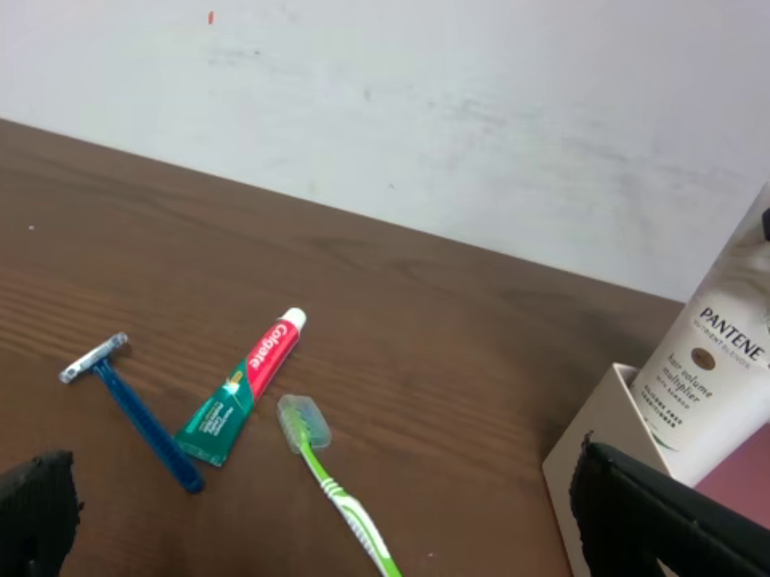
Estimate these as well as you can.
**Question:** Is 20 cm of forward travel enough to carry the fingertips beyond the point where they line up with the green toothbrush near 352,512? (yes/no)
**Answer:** Yes

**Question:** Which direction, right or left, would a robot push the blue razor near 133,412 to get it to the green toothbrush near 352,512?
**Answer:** Right

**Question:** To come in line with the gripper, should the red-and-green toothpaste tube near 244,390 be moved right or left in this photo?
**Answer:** Right

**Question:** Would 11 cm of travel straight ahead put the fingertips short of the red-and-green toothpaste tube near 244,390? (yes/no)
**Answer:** Yes

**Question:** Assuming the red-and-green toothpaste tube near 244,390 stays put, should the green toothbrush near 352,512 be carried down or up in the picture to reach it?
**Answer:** Up

